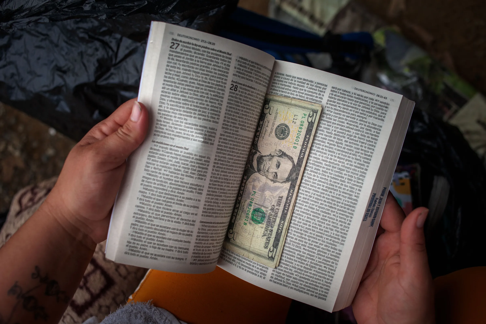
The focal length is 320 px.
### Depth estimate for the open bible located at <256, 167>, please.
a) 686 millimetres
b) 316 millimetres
b

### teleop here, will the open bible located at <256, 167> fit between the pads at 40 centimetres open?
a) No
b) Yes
b

